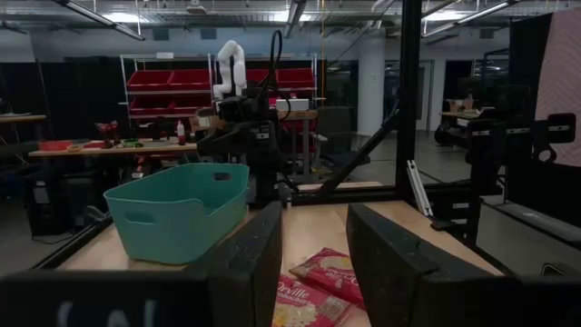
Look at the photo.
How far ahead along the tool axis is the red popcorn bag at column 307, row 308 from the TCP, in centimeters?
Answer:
18.5 centimeters
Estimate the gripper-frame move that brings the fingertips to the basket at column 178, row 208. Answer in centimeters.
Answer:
left: 18.9 centimeters, down: 16.3 centimeters, forward: 31.0 centimeters
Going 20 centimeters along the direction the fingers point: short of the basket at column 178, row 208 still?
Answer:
yes
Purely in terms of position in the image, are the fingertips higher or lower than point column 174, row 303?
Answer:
higher
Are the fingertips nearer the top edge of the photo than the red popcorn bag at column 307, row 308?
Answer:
yes
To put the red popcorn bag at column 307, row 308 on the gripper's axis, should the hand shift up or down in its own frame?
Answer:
down
